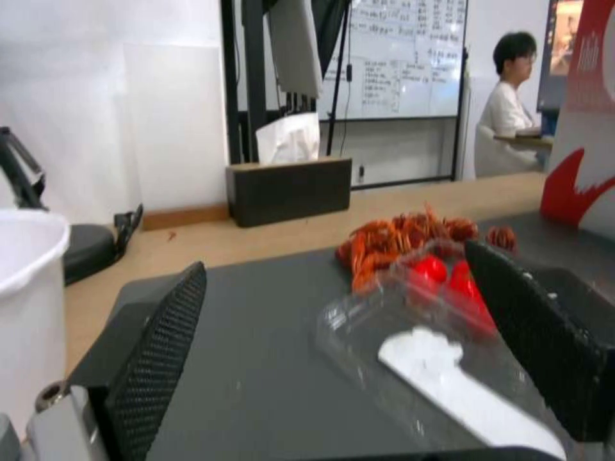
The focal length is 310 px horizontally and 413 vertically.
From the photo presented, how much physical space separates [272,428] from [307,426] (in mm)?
23

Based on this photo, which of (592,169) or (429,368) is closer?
(429,368)

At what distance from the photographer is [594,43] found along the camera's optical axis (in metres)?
0.46

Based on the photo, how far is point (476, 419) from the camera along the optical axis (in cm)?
20.3

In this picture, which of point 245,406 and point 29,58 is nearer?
point 245,406

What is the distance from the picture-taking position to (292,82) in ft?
4.43

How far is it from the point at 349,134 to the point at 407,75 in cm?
60.2

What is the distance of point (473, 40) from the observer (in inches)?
111.00

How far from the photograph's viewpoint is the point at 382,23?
242.7 cm

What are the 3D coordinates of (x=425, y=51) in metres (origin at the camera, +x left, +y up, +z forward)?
(-1.014, 1.160, 2.605)

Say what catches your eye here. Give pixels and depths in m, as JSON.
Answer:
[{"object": "black tissue box", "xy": [289, 187], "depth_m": 0.553}]

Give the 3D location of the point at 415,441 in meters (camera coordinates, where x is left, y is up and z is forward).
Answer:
(-0.070, -0.098, 0.195)

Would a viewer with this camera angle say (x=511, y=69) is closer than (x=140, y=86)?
No

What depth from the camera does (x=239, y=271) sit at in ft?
1.32

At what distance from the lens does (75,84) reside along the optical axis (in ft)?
1.66

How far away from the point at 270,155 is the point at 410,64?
7.906ft

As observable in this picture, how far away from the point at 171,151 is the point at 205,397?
403mm

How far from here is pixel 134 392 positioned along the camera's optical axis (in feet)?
0.25
